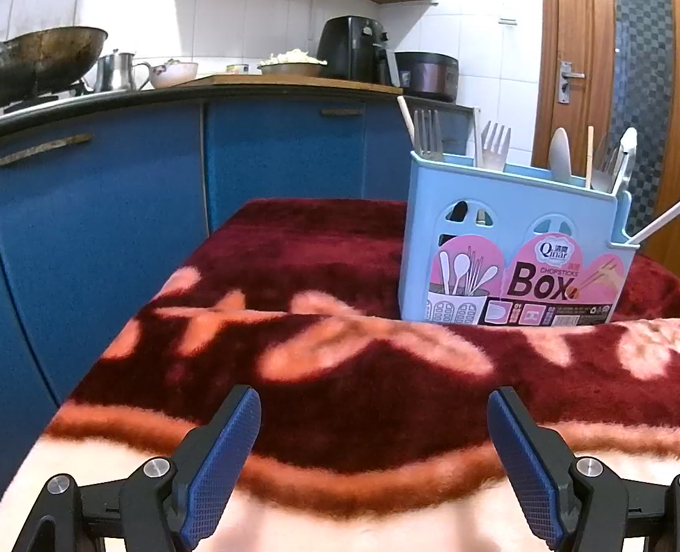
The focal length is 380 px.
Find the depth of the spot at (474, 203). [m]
0.222 m or so.
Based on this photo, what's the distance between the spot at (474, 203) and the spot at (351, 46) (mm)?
approx 1094 mm
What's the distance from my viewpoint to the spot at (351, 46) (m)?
Looks like 1.060 m.
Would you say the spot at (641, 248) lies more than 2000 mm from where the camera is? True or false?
False.
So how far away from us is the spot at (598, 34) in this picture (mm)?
Looks like 970 mm.
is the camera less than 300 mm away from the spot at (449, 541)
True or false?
True.
